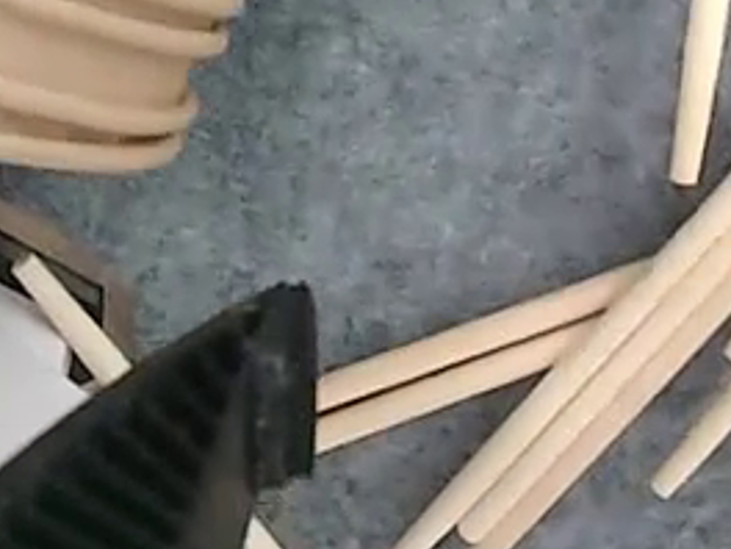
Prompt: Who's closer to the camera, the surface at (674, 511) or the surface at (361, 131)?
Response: surface at (361, 131)

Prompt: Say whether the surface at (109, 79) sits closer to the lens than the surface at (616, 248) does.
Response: Yes

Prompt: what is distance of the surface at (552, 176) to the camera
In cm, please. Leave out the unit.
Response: 20.9

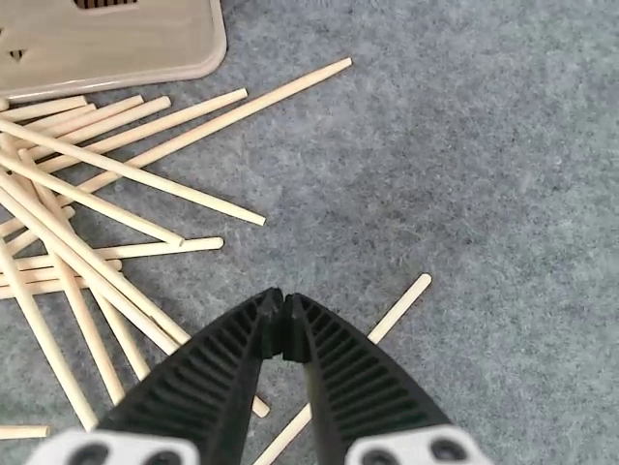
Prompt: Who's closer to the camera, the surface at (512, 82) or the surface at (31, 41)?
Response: surface at (31, 41)

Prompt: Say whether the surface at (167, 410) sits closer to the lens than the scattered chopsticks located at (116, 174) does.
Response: Yes

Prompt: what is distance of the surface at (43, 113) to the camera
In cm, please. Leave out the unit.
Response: 20.7

